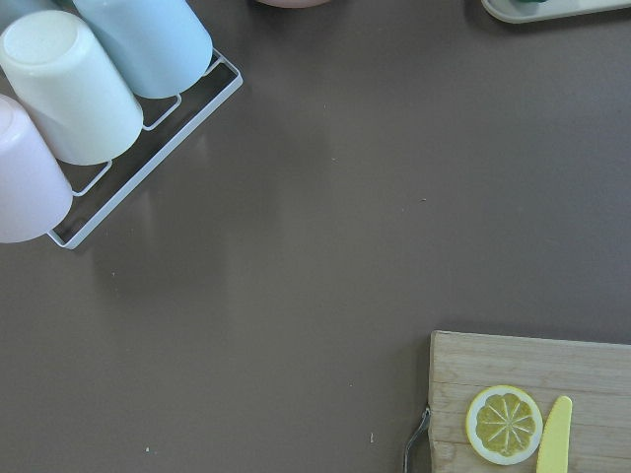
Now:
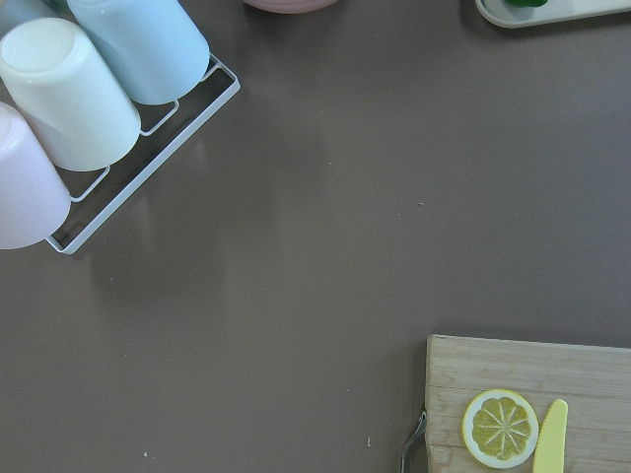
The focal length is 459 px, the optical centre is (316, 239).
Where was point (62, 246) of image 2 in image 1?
[64, 241]
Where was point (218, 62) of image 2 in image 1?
[221, 57]
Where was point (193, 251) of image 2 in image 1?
[196, 247]
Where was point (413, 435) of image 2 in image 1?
[416, 431]
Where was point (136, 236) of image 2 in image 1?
[138, 232]
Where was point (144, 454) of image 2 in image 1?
[146, 449]
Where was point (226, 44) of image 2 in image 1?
[228, 38]
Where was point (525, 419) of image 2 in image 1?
[529, 415]
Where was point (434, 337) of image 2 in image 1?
[437, 333]
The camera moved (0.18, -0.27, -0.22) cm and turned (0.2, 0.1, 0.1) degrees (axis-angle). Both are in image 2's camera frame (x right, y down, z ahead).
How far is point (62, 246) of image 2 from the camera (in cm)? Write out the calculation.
Match in image 1: (64, 241)
Lens distortion: small
Without the rotation = (64, 241) rotated by (-0.2, -0.1, -0.1) degrees = (63, 243)
Parallax in y = 243 - 246 = -3 px, too small to triangulate
Depth ≈ 41.8 cm
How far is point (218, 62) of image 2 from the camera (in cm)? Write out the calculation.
Match in image 1: (221, 57)
Lens distortion: small
Without the rotation = (221, 57) rotated by (-0.2, -0.1, -0.1) degrees = (220, 59)
Parallax in y = 59 - 62 = -3 px, too small to triangulate
Depth ≈ 43.4 cm
